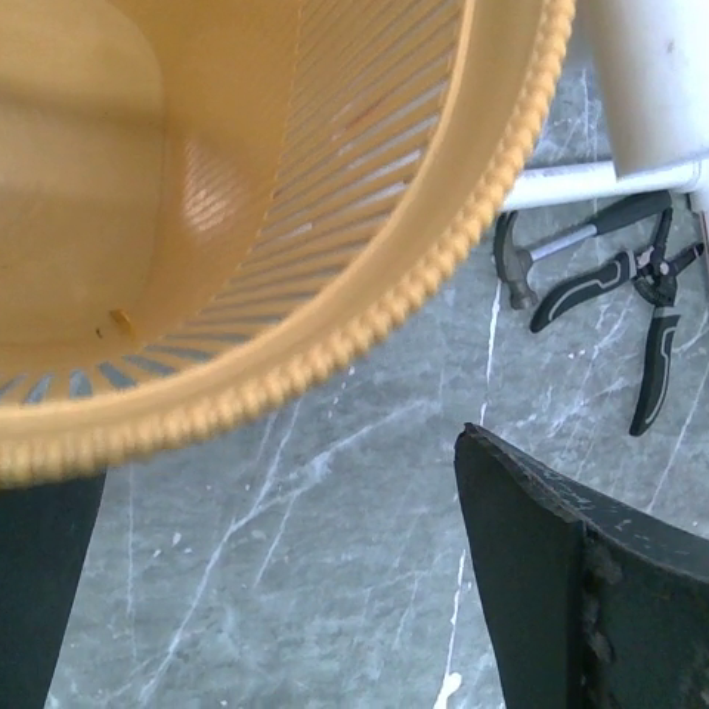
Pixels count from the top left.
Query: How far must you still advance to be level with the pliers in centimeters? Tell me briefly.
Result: That'd be 27.4 cm.
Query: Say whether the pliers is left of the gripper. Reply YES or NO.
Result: NO
